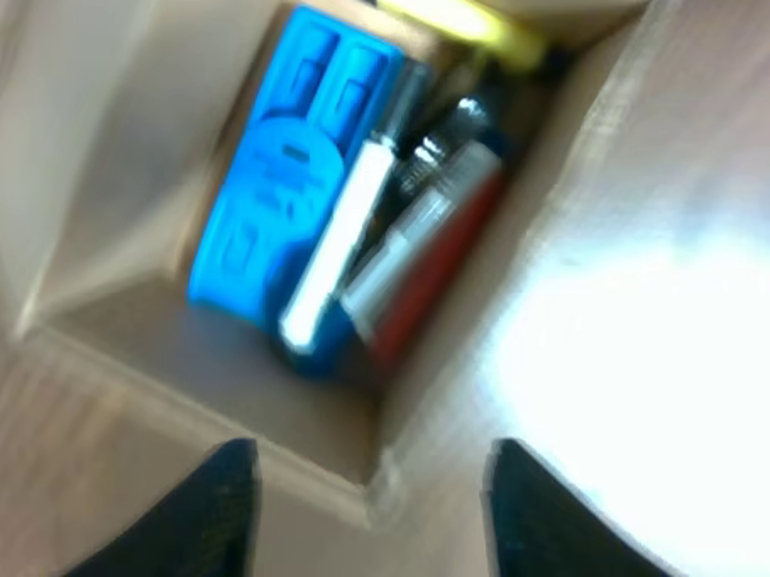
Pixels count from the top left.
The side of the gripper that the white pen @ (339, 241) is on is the left.
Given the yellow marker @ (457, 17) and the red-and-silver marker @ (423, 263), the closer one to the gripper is the red-and-silver marker.
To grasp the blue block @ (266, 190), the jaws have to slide left.
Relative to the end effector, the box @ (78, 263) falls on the left.
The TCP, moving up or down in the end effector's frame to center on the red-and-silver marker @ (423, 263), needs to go 1.3 inches down.
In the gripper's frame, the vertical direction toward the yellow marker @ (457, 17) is up.
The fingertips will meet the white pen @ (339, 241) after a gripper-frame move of 0.5 inches left, 0.9 inches down and 6.1 inches forward.
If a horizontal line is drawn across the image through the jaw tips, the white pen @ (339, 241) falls above it.
